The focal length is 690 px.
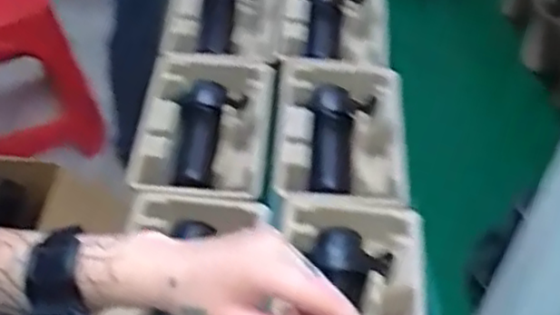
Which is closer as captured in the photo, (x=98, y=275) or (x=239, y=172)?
(x=98, y=275)

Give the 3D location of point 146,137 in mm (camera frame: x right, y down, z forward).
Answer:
(-155, -23, 794)

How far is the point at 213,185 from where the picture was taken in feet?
2.53

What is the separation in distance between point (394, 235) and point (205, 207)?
7.94 inches

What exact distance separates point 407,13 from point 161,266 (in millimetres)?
1107

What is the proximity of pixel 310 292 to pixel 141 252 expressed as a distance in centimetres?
11.6

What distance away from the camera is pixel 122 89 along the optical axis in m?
1.94

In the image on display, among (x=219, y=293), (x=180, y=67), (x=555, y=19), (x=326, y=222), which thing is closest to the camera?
(x=219, y=293)

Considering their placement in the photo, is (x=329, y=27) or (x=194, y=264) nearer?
(x=194, y=264)

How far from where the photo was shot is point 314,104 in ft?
2.92

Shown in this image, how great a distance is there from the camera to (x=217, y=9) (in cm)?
101.5

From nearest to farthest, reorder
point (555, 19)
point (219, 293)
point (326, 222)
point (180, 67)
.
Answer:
point (219, 293) < point (326, 222) < point (180, 67) < point (555, 19)

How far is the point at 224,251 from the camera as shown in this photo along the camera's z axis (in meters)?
0.43

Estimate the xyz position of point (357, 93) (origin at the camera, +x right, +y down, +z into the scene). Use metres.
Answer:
(0.097, -0.081, 0.871)

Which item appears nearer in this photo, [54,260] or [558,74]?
[54,260]

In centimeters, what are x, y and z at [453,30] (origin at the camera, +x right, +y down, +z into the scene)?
(33.1, -24.3, 132.4)

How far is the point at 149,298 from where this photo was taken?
1.426 ft

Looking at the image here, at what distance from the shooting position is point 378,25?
97.9 cm

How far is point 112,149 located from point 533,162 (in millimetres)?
1190

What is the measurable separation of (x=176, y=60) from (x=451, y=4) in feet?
2.12

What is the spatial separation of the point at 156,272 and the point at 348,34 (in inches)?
25.93

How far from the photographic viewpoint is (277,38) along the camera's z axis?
94.8cm

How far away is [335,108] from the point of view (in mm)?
879
